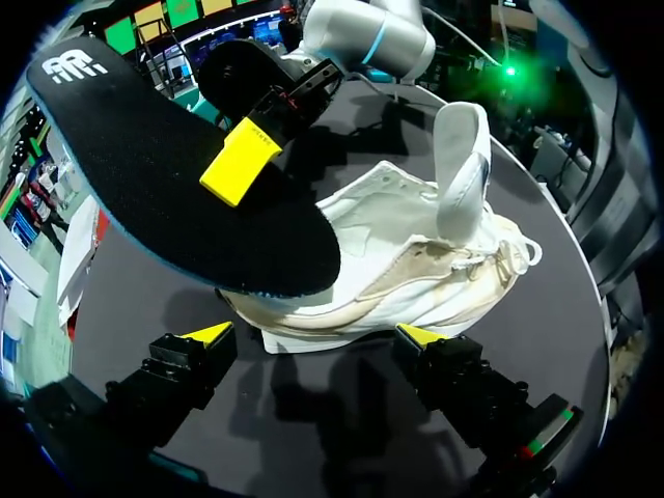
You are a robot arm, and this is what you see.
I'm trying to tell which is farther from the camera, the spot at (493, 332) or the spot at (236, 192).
spot at (493, 332)

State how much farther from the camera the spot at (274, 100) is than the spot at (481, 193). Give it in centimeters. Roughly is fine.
5

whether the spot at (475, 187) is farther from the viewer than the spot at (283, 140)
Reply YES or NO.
NO

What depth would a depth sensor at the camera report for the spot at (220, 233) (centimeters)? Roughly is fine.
8

